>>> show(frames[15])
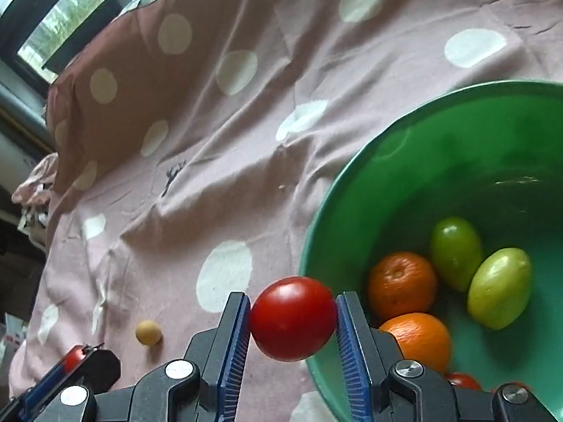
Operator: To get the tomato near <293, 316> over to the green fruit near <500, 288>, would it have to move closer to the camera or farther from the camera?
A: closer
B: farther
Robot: B
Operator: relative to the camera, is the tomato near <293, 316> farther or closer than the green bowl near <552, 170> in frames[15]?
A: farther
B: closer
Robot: B
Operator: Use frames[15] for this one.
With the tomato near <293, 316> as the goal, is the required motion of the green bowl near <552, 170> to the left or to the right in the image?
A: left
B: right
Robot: A
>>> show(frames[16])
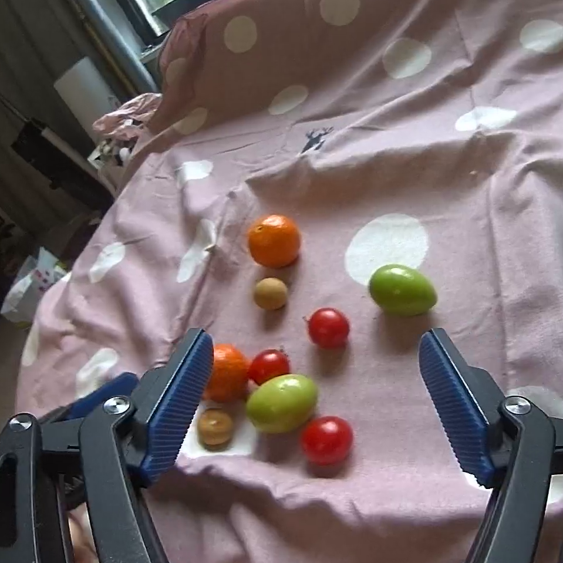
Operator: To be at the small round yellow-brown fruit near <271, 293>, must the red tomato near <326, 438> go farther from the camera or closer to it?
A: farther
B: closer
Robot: A
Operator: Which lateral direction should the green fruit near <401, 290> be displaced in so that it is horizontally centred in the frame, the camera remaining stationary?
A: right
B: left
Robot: B
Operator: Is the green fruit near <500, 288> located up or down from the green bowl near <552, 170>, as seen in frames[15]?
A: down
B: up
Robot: A
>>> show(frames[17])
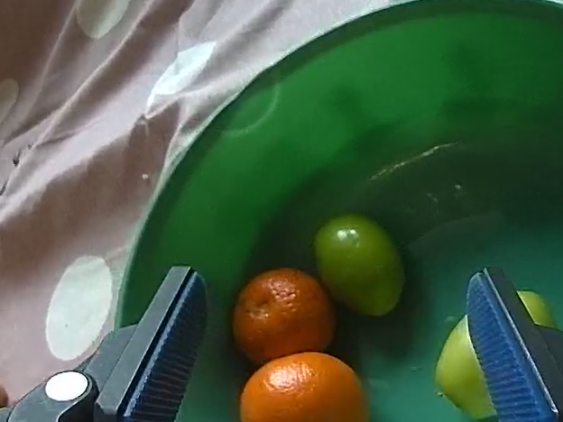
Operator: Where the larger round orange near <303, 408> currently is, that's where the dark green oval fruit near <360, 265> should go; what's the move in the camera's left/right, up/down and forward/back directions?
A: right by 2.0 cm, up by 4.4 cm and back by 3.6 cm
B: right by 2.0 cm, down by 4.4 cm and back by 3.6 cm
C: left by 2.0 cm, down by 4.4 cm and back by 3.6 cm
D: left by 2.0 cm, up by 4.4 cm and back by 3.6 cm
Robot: C
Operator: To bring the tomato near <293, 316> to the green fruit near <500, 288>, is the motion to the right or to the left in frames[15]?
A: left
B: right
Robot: B
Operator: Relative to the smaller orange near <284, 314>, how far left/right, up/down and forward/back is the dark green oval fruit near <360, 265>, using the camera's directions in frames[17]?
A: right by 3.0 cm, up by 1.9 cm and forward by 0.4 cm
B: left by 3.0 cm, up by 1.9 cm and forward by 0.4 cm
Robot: A
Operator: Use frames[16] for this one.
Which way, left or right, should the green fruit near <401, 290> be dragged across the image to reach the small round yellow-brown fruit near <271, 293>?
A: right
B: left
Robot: B
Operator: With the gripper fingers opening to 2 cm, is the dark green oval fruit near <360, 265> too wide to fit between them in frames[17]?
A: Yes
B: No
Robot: A
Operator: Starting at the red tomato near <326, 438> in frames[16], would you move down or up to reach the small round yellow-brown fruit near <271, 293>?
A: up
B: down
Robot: A
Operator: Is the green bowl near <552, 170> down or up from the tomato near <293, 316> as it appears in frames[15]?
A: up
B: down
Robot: A
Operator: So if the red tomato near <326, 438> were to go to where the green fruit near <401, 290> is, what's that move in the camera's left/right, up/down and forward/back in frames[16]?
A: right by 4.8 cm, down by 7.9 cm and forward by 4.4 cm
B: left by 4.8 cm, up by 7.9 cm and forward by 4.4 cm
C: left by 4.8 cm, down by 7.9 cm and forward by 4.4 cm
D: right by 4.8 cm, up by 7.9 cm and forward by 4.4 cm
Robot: D
